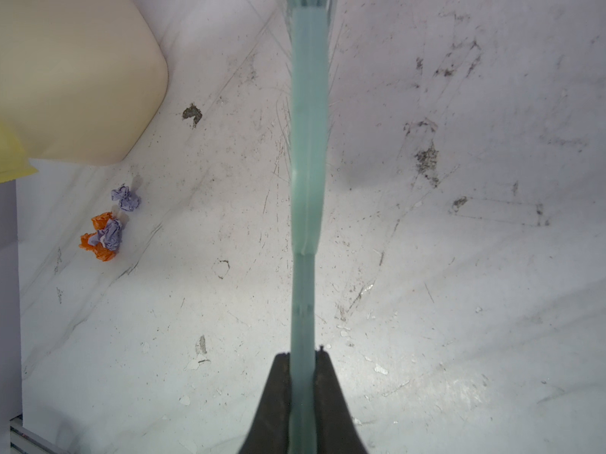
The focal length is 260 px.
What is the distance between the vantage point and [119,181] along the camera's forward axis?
35.5 cm

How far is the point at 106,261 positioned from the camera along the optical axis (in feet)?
1.209

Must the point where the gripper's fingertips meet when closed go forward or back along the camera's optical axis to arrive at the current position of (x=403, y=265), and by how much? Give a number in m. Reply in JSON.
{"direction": "forward", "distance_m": 0.098}

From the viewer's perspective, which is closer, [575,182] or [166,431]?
[575,182]

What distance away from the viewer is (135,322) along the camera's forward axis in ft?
1.104

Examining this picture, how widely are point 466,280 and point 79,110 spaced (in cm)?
38.0

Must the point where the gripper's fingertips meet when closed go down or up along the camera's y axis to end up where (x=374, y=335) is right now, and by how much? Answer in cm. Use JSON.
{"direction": "down", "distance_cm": 3.2}

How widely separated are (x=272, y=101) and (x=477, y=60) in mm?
165

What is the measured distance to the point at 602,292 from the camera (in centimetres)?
14.9

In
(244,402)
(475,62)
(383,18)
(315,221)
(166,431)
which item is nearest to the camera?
(315,221)

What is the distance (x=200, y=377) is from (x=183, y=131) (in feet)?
0.865

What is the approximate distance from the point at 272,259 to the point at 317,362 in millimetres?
164

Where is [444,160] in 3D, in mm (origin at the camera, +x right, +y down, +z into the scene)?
(100, -45, 182)

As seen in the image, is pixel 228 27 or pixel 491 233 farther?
pixel 228 27

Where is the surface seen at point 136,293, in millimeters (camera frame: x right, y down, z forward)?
(-220, 81, 336)

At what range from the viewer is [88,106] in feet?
0.852

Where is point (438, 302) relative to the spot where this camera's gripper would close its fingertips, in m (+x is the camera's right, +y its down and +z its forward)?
(0.099, 0.002, 0.089)

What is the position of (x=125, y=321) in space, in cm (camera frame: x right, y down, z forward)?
(-24.1, 12.0, 34.6)

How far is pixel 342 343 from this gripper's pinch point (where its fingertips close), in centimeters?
13.2

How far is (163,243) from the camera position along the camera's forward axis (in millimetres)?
312

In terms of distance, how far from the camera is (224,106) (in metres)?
0.270

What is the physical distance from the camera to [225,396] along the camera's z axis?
0.270 meters

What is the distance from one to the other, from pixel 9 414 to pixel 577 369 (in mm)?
900

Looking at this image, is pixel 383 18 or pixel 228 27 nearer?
pixel 383 18

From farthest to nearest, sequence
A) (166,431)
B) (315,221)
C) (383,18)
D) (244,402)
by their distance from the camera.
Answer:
(166,431) → (244,402) → (383,18) → (315,221)

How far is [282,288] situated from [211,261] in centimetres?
9.1

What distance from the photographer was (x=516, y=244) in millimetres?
165
